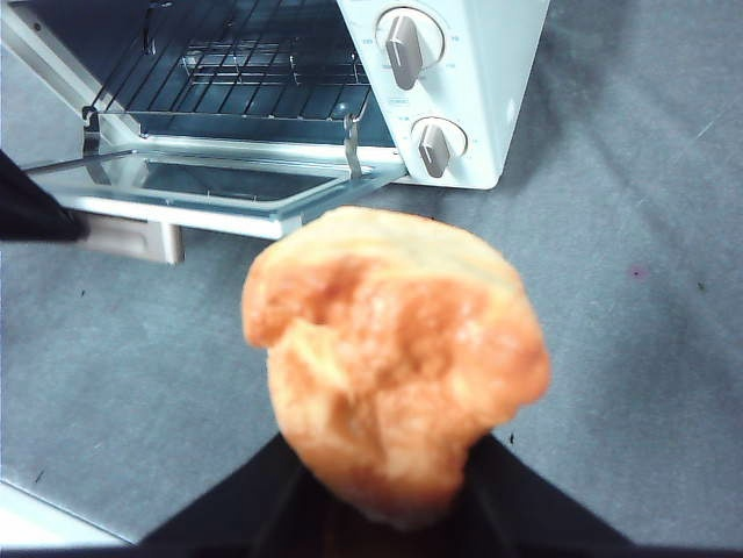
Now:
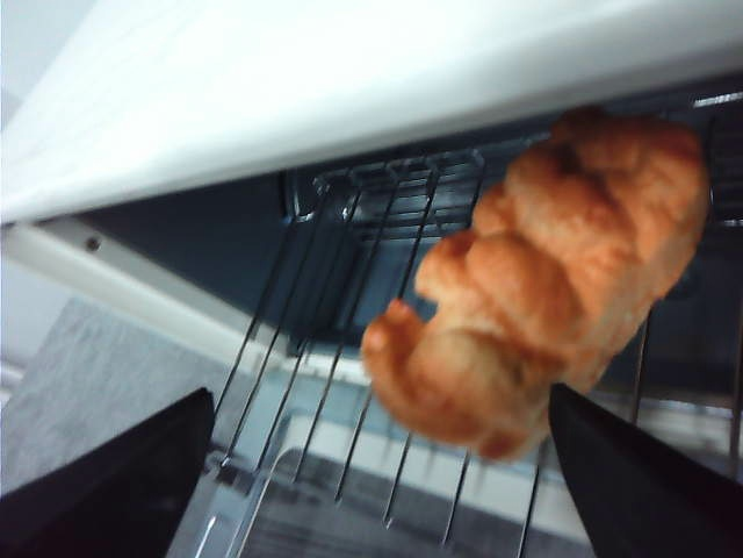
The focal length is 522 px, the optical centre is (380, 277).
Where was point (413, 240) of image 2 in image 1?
[225, 84]
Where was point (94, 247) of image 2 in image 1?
[38, 29]
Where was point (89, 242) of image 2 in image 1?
[35, 25]
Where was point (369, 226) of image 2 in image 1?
[202, 71]
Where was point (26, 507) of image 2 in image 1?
on the gripper
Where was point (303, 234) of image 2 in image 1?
[155, 65]
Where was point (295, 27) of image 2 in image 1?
out of view
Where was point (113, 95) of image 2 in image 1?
out of view
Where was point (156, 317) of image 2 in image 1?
[61, 86]
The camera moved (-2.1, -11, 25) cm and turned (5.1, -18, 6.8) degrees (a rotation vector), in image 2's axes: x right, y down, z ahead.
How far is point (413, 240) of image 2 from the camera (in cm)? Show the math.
In image 1: (225, 84)
Lens distortion: small
Without the rotation = (225, 84) rotated by (-5.1, 18, -6.8) degrees = (378, 152)
Parallax in y = 152 - 240 = -88 px
Pixels from centre = 152 - 277 = -125 px
Depth = (focal length × move down - pixels from centre × move ahead) / parallax = (522 × (-11) - (-125) × 25) / (-88) = (-5742 - (-3125)) / (-88) = -2617 / (-88) = 29.7 cm
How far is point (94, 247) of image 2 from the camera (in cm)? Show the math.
In image 1: (38, 29)
Lens distortion: small
Without the rotation = (38, 29) rotated by (-5.1, 18, -6.8) degrees = (225, 139)
Parallax in x = 225 - 94 = 131 px
Pixels from centre = 225 - 380 = -155 px
Depth = (focal length × move right - pixels from centre × move ahead) / parallax = (522 × (-2.1) - (-155) × 25) / 131 = (-1096.2 - (-3875)) / 131 = 2778.8 / 131 = 21.2 cm
